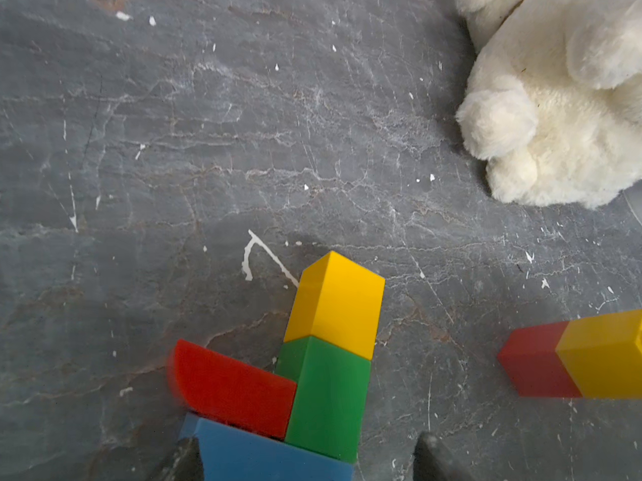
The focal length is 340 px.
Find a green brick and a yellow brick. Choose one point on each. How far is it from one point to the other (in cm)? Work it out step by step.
Green brick: at (330, 372), depth ≈ 13.9 cm
Yellow brick: at (336, 307), depth ≈ 14.9 cm
Difference in the image plane ≈ 2.4 cm
Depth difference = 14.9 - 13.9 = 1.0 cm
Distance = sqrt(difference in the image plane^2 + depth difference^2) = sqrt(2.4^2 + 1.0^2) = 2.6 cm
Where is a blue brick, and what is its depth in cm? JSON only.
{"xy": [259, 473], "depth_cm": 11.7}
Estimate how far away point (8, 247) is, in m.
0.13
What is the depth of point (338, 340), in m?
0.14
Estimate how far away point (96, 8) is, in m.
0.17
